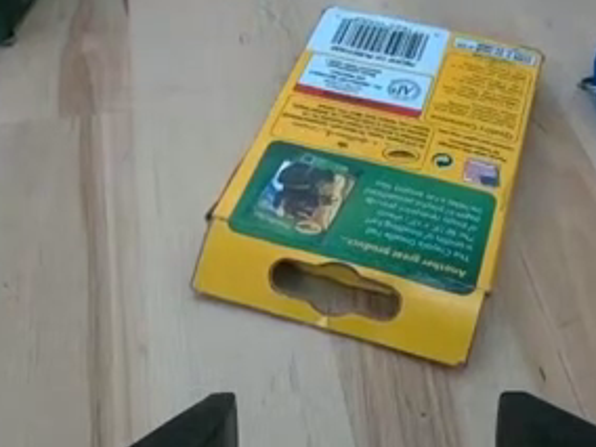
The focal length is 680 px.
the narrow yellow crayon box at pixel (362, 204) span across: 6.9 cm
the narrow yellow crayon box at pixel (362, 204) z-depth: 17.2 cm
